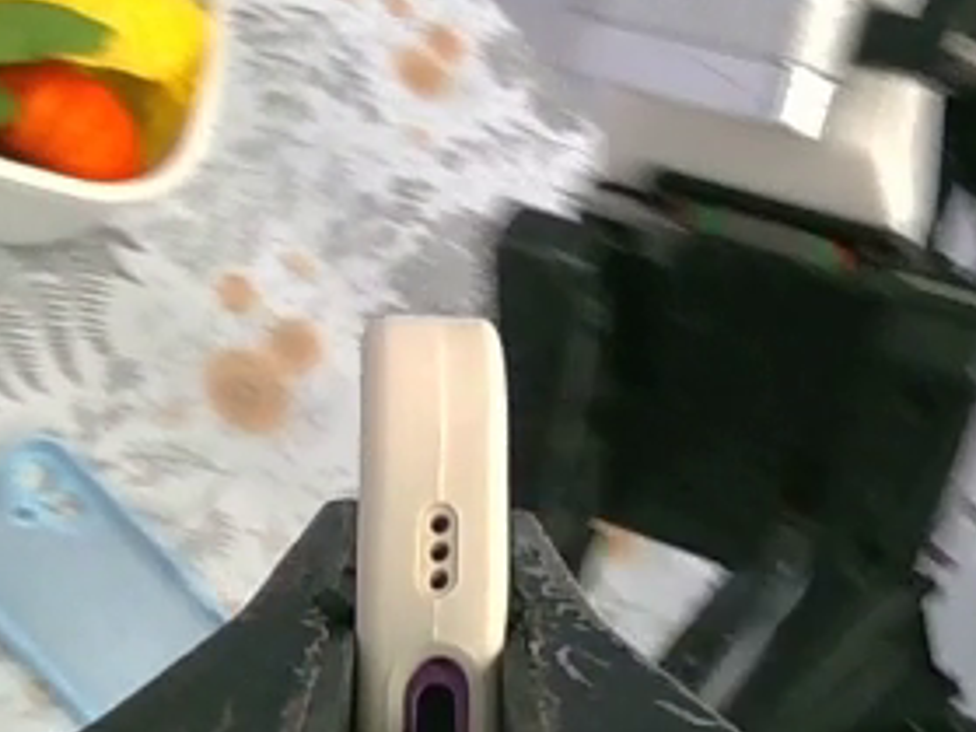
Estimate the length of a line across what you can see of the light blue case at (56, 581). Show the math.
Physical size ≈ 7.6 cm
Opposite edges: (1, 637), (127, 511)
Size in pixels = sqrt((127 - 1)^2 + (637 - 511)^2) = 178 px
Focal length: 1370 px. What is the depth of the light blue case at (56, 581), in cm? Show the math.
Distance from the camera = focal length * physical size / size in pixels = 1370 * 7.6 / 178 = 58.5 cm
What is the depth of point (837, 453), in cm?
24.4
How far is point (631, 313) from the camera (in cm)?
27.1
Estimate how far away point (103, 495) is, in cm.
58.5
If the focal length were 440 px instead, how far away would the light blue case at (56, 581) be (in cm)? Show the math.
Distance from the camera = focal length * physical size / size in pixels = 440 * 7.6 / 178 = 18.8 cm
